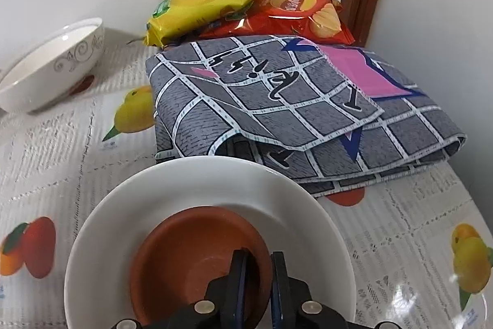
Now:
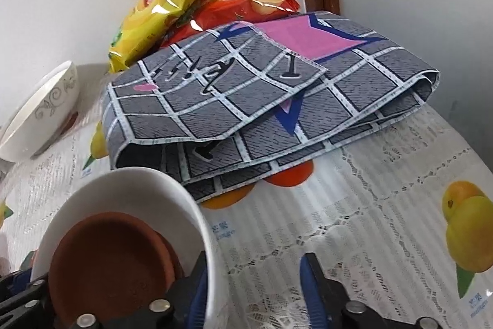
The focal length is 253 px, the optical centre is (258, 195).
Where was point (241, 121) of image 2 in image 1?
[317, 138]
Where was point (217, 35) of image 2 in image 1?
[284, 45]
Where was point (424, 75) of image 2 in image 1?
[458, 138]
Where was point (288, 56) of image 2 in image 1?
[349, 87]
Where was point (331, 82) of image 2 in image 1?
[385, 123]
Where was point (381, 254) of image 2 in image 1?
[413, 272]
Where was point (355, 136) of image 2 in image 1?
[398, 174]
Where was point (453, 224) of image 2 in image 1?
[458, 256]
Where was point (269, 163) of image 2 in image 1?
[333, 182]
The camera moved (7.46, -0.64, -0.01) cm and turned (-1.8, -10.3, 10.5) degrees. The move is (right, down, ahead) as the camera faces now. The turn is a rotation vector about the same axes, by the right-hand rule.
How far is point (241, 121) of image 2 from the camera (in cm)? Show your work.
Same point in image 1: (317, 138)
Lens distortion: small
Corrected for the turn = (317, 138) rotated by (1.8, 10.3, -10.5) degrees = (355, 111)
Disparity in x = 355 - 241 = 114 px
Pixels from centre = 355 - 258 = 97 px
Depth = (focal length · move right - pixels from centre · move ahead) / disparity = (253 · 7.46 - 97 · (-0.01)) / 114 = (1887.38 - (-0.97)) / 114 = 1888.35 / 114 = 16.6 cm
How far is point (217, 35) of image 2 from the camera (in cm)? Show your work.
Same point in image 1: (284, 45)
Lens distortion: too large to triangulate
Depth ≈ 20.6 cm
